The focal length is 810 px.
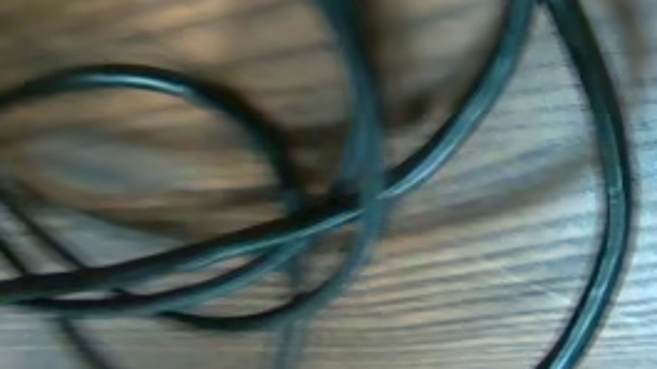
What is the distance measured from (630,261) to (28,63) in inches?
5.15

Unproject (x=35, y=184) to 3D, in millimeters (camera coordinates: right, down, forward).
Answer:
(-74, 0, 205)

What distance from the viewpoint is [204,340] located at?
22.0 centimetres

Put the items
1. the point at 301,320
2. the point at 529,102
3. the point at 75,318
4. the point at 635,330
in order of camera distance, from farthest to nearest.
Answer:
the point at 75,318, the point at 301,320, the point at 635,330, the point at 529,102

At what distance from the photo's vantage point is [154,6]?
0.496 feet

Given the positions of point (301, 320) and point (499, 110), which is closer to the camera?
point (499, 110)

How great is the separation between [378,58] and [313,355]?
92 mm

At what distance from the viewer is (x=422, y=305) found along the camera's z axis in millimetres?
177

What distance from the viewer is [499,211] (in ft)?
0.495

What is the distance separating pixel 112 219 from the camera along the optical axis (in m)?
0.202

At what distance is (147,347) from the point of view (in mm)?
235

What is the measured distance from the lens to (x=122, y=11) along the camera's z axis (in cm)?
15.5

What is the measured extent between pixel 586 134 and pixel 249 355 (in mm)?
116

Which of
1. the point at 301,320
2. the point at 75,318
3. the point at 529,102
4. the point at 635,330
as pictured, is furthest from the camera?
the point at 75,318

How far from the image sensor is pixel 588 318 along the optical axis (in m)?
0.153

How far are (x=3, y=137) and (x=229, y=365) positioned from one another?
0.084m

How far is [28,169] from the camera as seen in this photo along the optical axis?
20.2 centimetres

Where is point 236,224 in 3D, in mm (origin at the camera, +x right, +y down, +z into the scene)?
(-21, 8, 184)

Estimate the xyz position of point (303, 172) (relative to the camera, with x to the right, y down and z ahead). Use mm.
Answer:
(-5, -3, 164)

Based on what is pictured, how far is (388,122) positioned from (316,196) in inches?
1.09

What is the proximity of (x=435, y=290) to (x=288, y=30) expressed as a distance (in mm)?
65

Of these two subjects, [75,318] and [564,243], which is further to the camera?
[75,318]

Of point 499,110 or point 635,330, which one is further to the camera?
point 635,330
